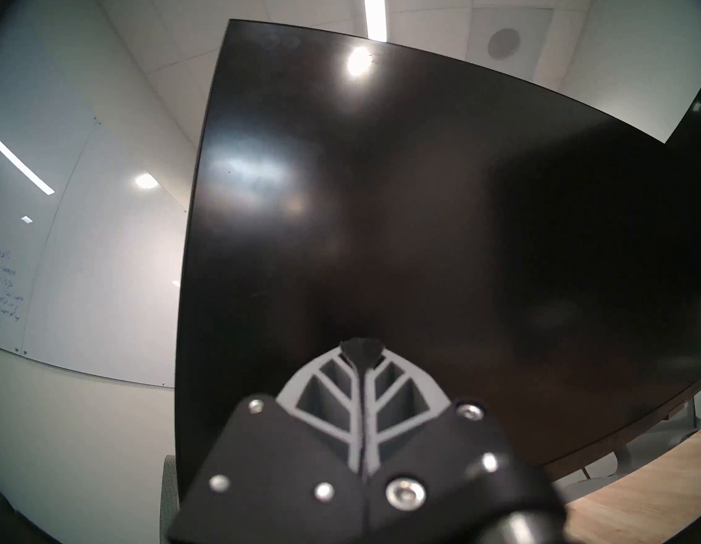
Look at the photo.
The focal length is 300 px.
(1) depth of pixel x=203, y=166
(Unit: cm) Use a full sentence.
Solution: From the viewpoint of this photo, pixel x=203, y=166 is 17.1 cm away.
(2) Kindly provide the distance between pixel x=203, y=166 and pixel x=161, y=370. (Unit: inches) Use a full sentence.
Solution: The Euclidean distance from pixel x=203, y=166 to pixel x=161, y=370 measures 72.4 in.
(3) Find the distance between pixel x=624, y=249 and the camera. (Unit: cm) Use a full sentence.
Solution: Seen from the camera, pixel x=624, y=249 lies at a depth of 24.0 cm.
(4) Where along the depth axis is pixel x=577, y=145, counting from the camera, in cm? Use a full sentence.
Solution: The depth of pixel x=577, y=145 is 26.8 cm.
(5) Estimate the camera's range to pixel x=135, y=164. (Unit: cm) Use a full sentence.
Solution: From the lens, pixel x=135, y=164 is about 165.1 cm away.
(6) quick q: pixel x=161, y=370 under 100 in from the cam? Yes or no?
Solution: yes
